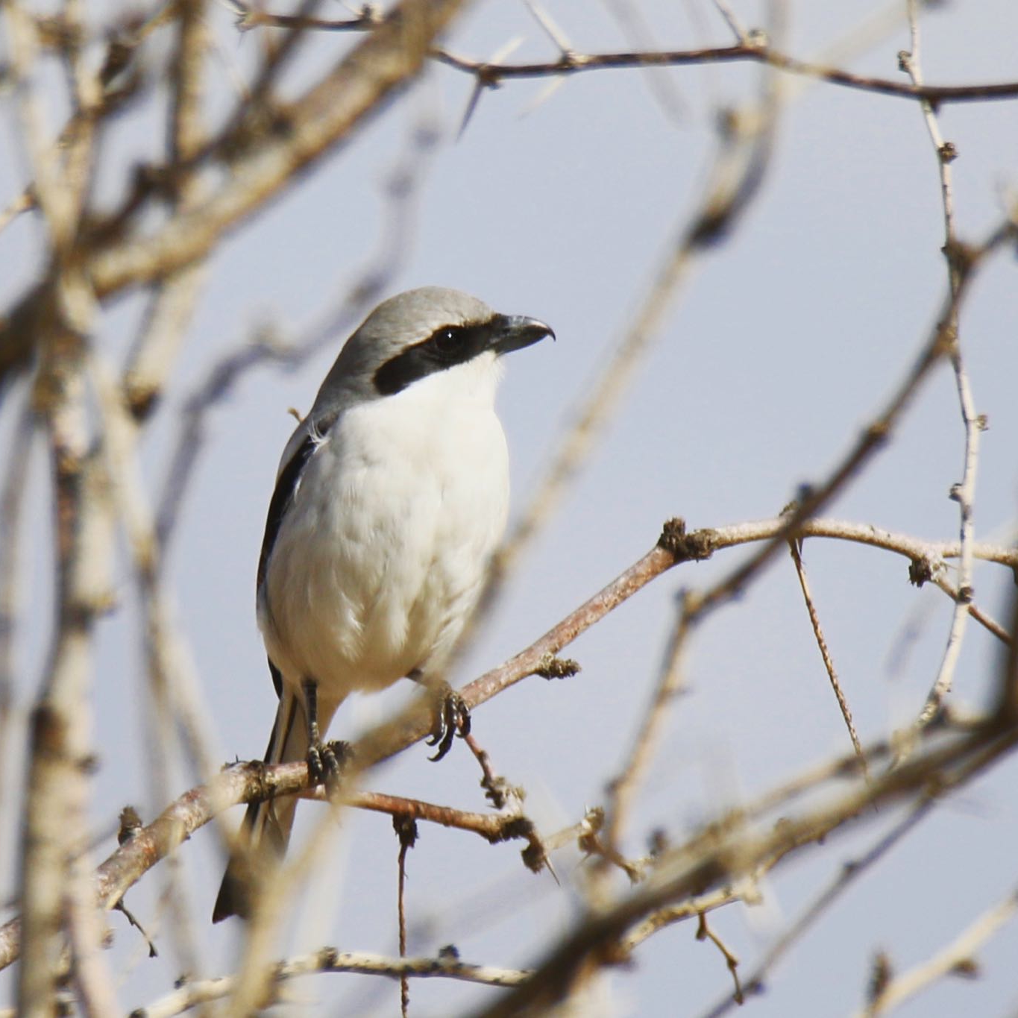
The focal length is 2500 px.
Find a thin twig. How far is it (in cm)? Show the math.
Pixel: (828, 660)
Edge pixels: (792, 541), (865, 778)
Span in the image = sqrt((865 - 792)^2 + (778 - 541)^2) = 248 px
Physical span: about 6.8 cm
Distance from the camera = focal length * physical span / span in the image = 2500 * 6.8 / 248 = 68.5 cm
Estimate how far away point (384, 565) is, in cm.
85.0
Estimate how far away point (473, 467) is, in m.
0.86
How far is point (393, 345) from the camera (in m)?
0.92
